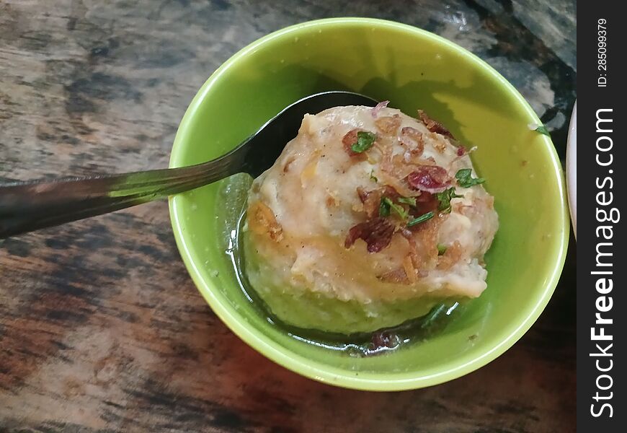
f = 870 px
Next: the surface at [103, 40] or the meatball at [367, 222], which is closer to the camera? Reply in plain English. Pretty sure it's the meatball at [367, 222].
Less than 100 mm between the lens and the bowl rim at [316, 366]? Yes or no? no
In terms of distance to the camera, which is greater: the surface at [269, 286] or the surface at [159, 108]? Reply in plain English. the surface at [159, 108]
